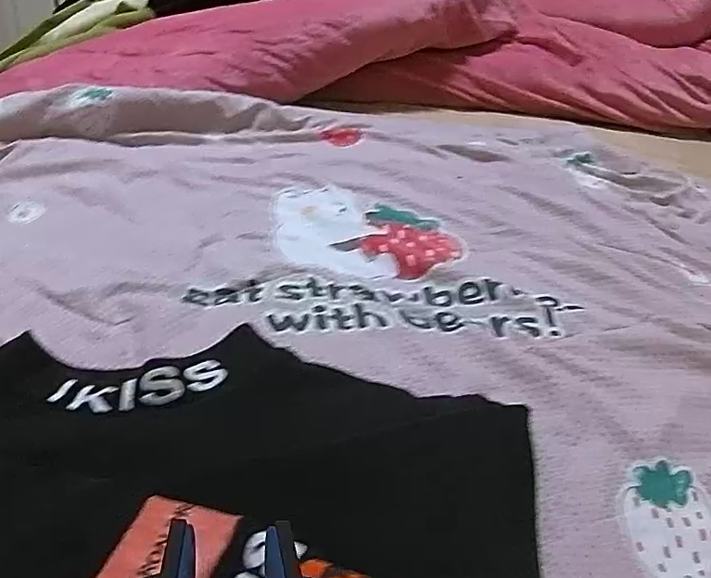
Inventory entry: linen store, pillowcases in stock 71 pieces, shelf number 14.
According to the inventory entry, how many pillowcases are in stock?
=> There are 71 pieces in stock.
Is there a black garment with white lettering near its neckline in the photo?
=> Yes, a black garment with white letters along its collar is in view.
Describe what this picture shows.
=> A black garment lies on a pale pink bedspread printed with strawberries and a white bear, with a brighter pink quilt bunched up behind it and the tips of a gripper at the bottom edge.
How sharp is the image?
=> The image is somewhat soft, with smeared fine detail and some of the printed letters distorted.
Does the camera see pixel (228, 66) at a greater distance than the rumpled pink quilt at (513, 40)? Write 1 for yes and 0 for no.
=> 0
